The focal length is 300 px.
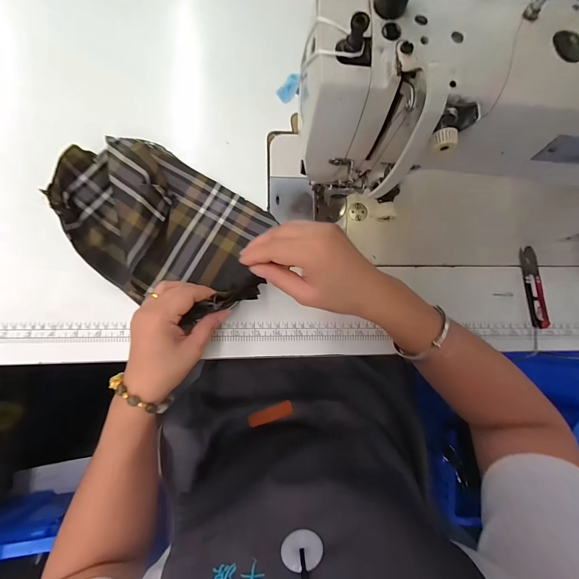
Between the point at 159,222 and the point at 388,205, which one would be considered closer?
the point at 388,205

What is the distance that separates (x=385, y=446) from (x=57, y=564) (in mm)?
408

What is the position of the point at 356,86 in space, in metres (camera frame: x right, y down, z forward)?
(0.039, -0.118, 0.174)

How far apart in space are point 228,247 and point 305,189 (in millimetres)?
126

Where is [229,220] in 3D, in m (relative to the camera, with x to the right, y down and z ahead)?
(-0.074, -0.086, 0.373)

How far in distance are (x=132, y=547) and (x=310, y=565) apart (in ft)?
0.669

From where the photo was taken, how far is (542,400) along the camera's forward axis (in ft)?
0.969

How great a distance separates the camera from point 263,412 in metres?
0.455

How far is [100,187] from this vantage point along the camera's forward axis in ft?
1.174

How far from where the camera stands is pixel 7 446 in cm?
73.2

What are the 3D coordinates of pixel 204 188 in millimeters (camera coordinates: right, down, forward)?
(-107, -126, 374)

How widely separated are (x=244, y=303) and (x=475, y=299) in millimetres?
294

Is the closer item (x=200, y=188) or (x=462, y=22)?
(x=462, y=22)

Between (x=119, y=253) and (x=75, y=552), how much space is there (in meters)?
0.305

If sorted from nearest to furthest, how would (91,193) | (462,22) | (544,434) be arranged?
(462,22) → (544,434) → (91,193)

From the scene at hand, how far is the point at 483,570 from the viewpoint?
0.759ft

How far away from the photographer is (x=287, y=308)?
1.214 feet

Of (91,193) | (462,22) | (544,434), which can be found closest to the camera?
(462,22)

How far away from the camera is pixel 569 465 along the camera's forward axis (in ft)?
0.841

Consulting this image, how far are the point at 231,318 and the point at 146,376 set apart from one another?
0.366 feet

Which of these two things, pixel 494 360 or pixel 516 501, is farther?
pixel 494 360

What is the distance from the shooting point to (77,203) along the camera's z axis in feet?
1.110

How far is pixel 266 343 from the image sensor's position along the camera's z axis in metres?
0.361
